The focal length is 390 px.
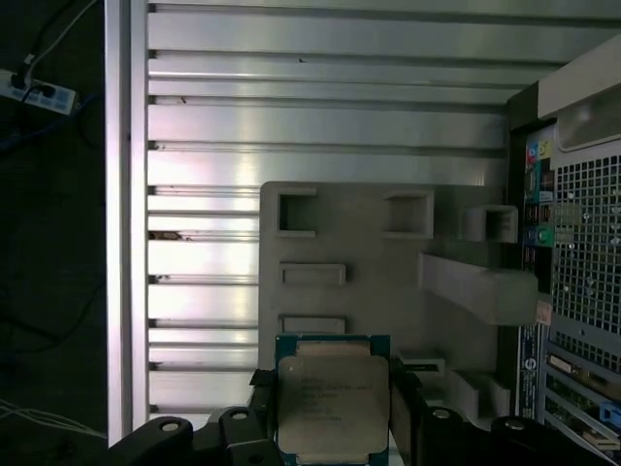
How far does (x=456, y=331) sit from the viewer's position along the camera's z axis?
345mm

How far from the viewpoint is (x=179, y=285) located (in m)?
0.34

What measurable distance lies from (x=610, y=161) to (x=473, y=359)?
0.20 meters

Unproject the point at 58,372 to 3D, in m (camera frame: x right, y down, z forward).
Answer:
(-0.767, 0.410, 1.156)

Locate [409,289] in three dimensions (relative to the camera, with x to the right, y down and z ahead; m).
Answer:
(0.089, 0.046, 0.342)

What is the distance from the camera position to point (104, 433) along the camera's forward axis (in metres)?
1.17

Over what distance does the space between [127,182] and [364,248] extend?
219mm

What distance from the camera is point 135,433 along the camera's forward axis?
9.7cm

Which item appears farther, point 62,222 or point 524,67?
point 62,222

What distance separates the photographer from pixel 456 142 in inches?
13.48

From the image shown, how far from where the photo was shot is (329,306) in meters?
0.34

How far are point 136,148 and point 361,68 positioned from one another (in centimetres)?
21.0

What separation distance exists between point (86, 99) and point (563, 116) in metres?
1.22

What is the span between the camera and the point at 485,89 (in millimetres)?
341

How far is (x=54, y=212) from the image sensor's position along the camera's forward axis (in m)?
1.12

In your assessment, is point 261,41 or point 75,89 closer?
point 261,41

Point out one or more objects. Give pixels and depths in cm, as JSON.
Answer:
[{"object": "grey tray", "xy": [369, 244], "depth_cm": 33.9}, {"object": "cpu", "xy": [332, 409], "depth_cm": 14.0}]
